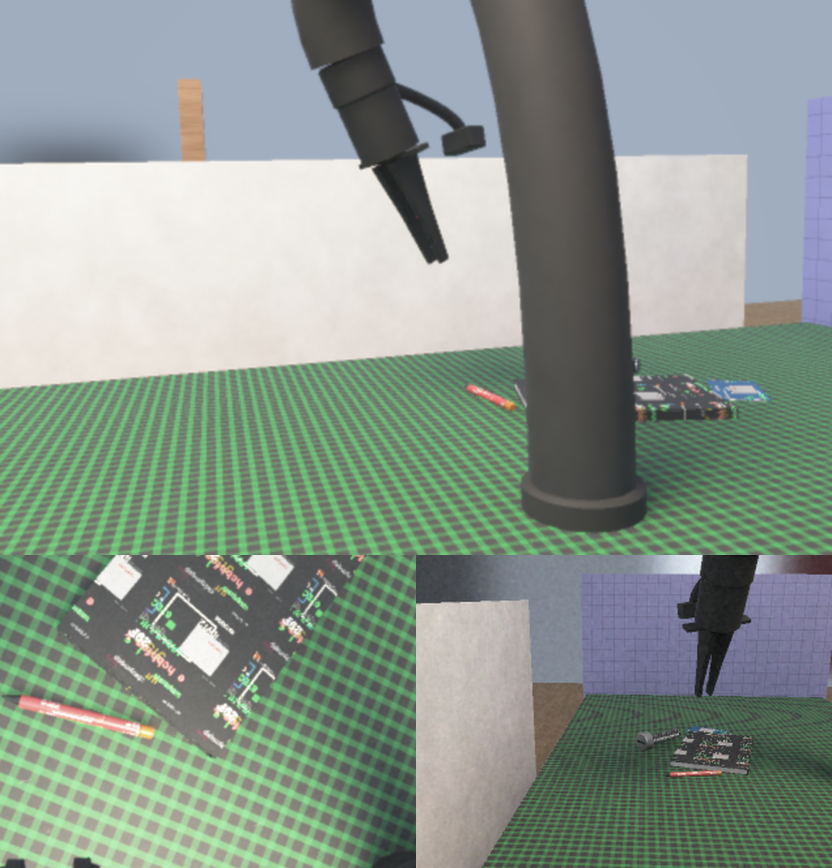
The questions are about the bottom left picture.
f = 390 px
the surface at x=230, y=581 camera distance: 0.29 metres
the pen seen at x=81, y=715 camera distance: 0.25 metres
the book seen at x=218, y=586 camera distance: 0.29 metres
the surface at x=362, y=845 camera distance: 0.34 metres
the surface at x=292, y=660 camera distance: 0.32 metres
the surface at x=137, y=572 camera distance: 0.27 metres
